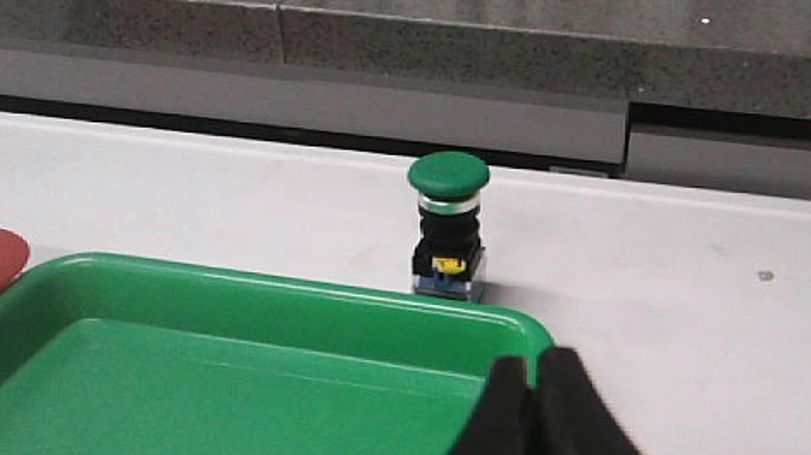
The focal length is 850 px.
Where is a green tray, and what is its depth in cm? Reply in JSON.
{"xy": [205, 436], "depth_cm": 34.5}
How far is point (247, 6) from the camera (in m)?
0.537
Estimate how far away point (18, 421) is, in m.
0.348
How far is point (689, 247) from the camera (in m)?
0.485
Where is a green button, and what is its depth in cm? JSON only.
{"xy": [450, 174], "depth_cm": 39.2}
